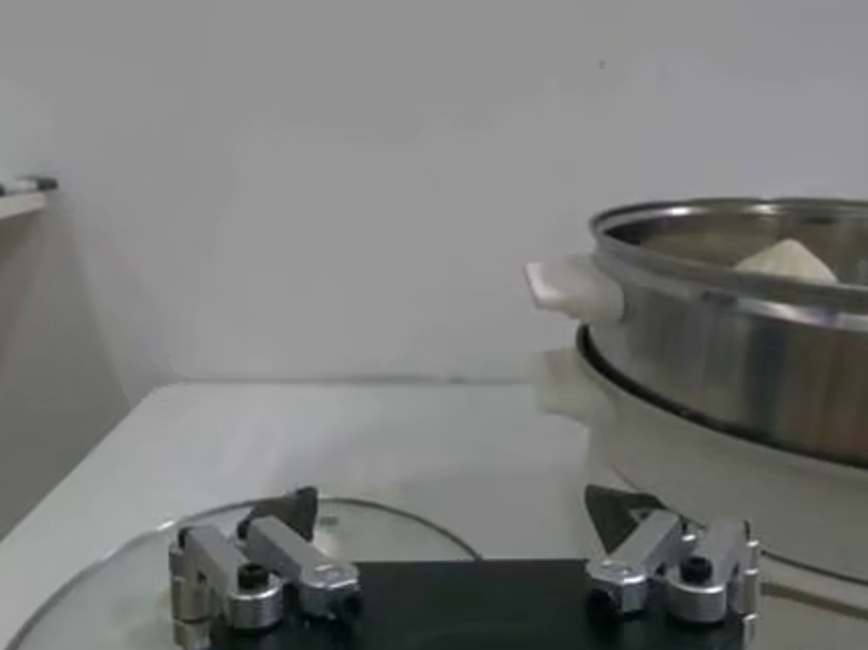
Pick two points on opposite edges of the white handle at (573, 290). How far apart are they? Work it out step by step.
True size ~ 4.6 cm
Opposite edges: (531, 290), (621, 290)
Size in the image = 621 - 531 = 90 px
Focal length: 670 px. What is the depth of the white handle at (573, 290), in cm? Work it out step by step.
Distance from the camera = focal length * true size / size in the image = 670 * 4.6 / 90 = 34.2 cm
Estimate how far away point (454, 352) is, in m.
0.711
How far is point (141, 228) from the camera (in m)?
0.677
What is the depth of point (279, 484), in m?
0.534
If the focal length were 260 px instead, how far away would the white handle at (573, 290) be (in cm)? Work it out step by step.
Distance from the camera = focal length * true size / size in the image = 260 * 4.6 / 90 = 13.3 cm
